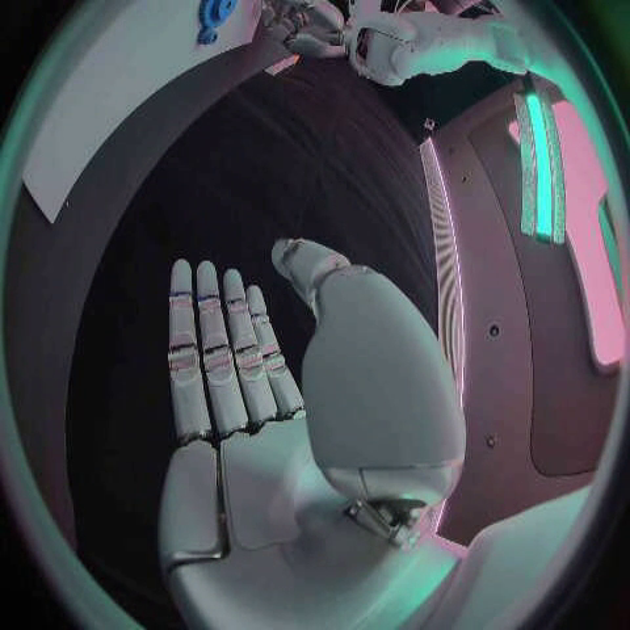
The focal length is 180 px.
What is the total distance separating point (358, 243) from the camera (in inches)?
35.97

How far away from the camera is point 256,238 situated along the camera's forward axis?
0.640 metres

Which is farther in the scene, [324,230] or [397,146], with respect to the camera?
[397,146]

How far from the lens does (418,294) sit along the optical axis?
1.185 meters

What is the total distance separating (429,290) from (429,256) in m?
0.280

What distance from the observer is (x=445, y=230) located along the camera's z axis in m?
1.441

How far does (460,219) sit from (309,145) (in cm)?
165.9

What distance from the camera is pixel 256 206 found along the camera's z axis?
2.120 ft

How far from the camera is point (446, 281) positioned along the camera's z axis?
1.345 metres

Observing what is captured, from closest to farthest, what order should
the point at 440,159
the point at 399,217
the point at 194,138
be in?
1. the point at 194,138
2. the point at 399,217
3. the point at 440,159

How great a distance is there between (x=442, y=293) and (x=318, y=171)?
1.335m

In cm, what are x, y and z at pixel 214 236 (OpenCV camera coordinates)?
(-34.0, -22.2, 55.8)

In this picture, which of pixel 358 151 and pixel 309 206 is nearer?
pixel 309 206

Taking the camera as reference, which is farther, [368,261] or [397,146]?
[397,146]

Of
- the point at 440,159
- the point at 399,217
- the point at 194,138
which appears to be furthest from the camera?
the point at 440,159

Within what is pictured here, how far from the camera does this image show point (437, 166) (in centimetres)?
161.5

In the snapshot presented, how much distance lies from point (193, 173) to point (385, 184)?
4.019 feet

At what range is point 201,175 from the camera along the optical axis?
0.535 metres

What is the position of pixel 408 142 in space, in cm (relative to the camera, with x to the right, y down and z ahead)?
(120.7, -168.6, 158.2)

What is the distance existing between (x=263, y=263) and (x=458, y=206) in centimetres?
205.9

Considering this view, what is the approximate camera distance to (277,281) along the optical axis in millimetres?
663

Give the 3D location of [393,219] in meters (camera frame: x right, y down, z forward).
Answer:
(0.589, -0.538, 1.114)

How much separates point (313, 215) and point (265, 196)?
0.753ft
